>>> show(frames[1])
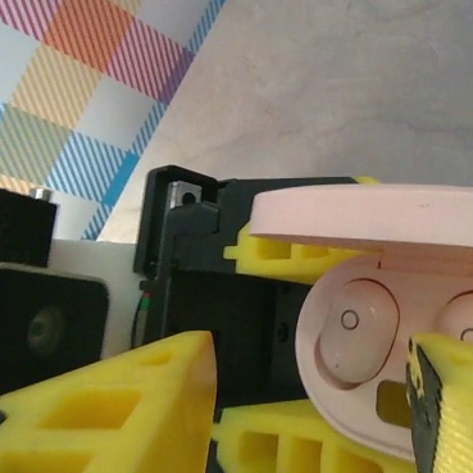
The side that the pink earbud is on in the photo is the right.
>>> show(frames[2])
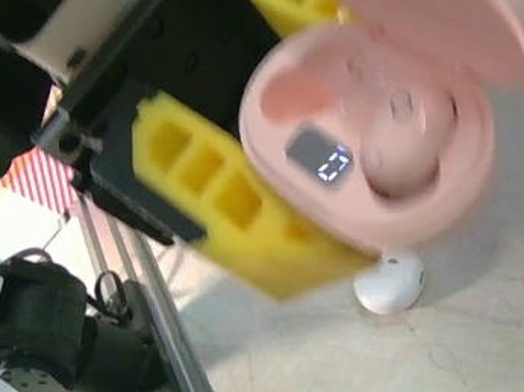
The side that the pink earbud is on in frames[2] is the right.
